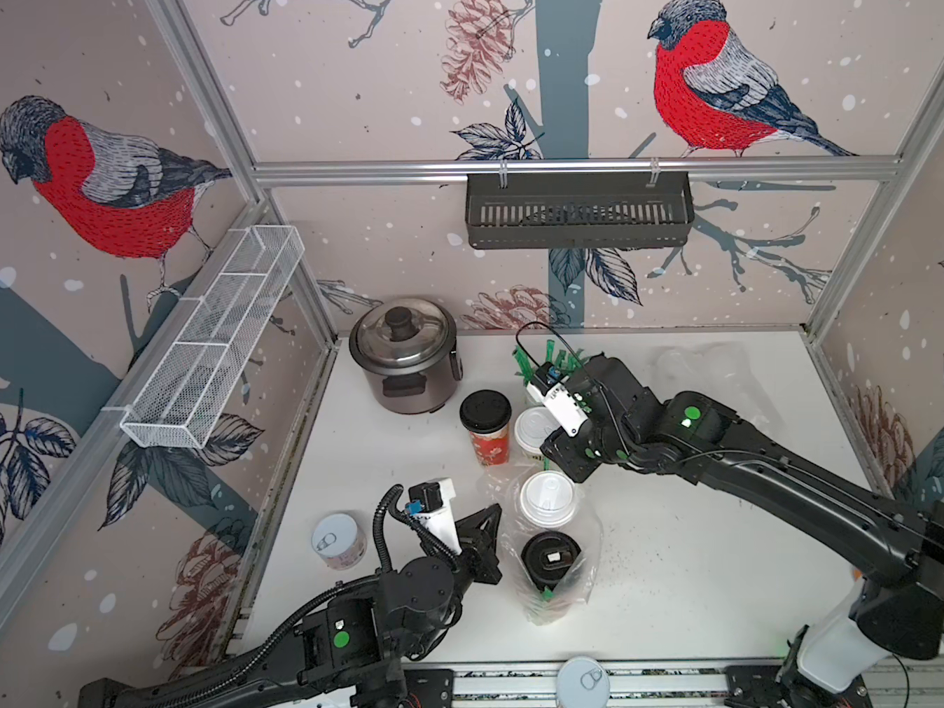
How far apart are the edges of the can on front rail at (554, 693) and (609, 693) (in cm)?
7.7
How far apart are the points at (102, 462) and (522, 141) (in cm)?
79.7
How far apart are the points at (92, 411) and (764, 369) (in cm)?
118.8
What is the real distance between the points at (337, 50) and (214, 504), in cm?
78.6
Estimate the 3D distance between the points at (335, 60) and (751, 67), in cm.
68.9
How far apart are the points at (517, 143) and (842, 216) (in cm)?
67.8
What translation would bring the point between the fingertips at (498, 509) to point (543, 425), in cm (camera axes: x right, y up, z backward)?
6.2, 10.4, -13.9
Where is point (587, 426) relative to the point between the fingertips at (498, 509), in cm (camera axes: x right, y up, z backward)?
11.6, 12.5, 8.7
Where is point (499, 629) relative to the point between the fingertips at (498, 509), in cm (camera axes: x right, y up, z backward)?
-0.9, -22.3, -10.9
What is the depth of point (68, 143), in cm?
61.8
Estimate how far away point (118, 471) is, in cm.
68.1
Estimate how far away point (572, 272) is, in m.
1.164
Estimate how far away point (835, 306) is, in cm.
119.4
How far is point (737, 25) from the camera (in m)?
0.807
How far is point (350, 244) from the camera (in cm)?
109.9
